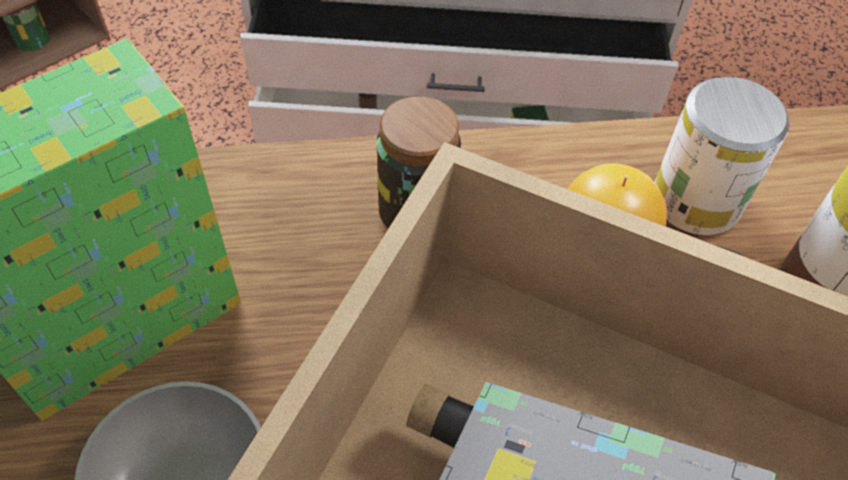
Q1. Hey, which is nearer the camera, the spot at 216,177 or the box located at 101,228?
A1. the box located at 101,228

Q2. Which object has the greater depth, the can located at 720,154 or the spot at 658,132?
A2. the spot at 658,132

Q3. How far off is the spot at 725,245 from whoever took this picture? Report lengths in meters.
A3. 0.674 m

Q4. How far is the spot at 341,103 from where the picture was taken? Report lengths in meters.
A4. 1.788 m

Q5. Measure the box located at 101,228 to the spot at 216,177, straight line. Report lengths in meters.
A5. 0.222 m

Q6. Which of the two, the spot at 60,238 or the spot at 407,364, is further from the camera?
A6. the spot at 407,364

